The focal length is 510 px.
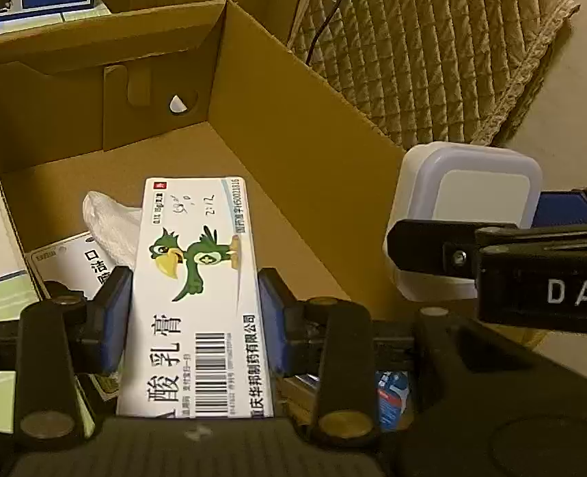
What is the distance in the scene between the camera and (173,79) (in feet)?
1.319

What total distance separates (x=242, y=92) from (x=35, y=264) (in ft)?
0.707

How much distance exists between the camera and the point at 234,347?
0.135 metres

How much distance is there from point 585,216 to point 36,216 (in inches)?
14.01

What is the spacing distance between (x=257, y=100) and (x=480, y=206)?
0.243 meters

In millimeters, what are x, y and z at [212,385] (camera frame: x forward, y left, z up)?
(126, 19, -38)

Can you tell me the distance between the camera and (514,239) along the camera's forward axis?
135 mm

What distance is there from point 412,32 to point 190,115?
0.422 metres

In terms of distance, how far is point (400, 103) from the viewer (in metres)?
0.758

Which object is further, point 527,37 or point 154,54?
point 527,37

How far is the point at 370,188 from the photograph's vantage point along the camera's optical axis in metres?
0.329

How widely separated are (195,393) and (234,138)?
343mm

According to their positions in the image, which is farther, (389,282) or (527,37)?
(527,37)

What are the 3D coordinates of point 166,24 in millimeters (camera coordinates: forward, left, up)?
(353, 94, 161)

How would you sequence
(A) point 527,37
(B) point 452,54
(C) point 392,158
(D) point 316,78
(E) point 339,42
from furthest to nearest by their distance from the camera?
(E) point 339,42, (B) point 452,54, (A) point 527,37, (D) point 316,78, (C) point 392,158

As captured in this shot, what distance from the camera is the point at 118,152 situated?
1.360ft

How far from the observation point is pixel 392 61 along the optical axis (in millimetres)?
747

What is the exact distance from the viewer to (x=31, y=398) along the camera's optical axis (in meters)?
0.065

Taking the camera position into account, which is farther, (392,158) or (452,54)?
(452,54)

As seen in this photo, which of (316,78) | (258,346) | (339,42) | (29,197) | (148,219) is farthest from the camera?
(339,42)

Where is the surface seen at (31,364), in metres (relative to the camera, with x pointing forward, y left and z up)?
(0.073, 0.041, -0.022)

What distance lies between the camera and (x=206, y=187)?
18.5 centimetres

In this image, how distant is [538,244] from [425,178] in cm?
7.1
